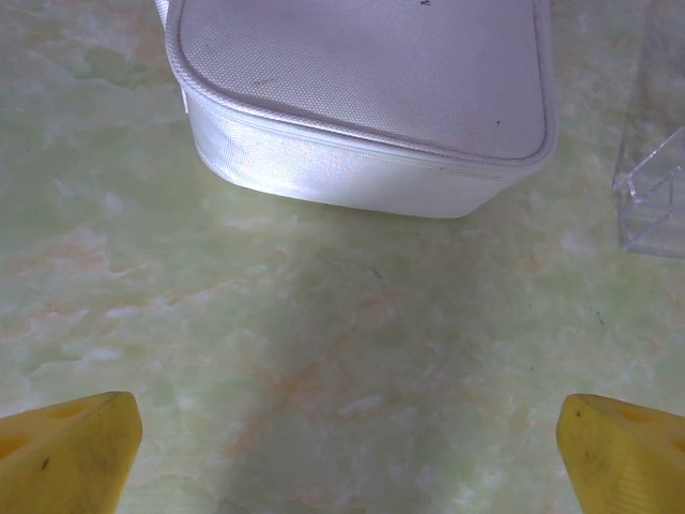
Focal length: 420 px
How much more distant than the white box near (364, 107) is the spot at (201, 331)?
0.039 meters

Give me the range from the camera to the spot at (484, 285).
0.317 meters

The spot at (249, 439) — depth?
0.251 meters

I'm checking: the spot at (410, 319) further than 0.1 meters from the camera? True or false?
True

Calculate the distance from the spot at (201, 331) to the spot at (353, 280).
0.105 meters

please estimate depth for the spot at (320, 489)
0.254 meters

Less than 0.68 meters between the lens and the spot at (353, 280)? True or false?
True

